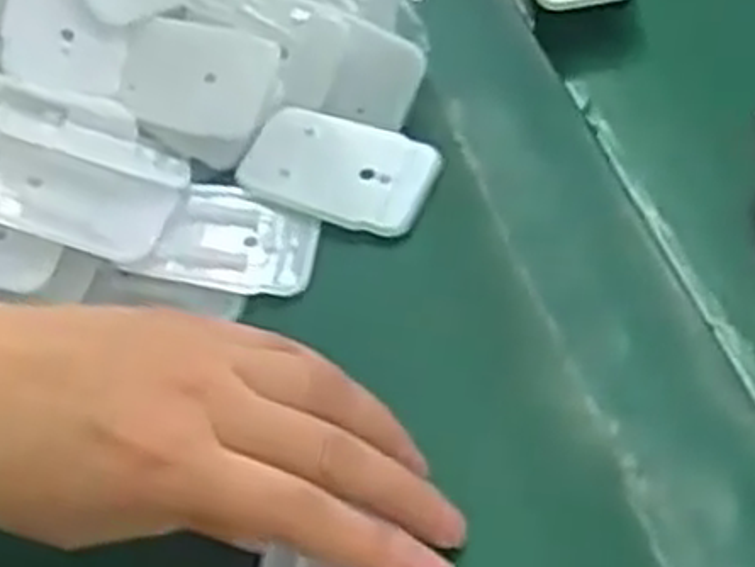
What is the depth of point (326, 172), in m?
0.457
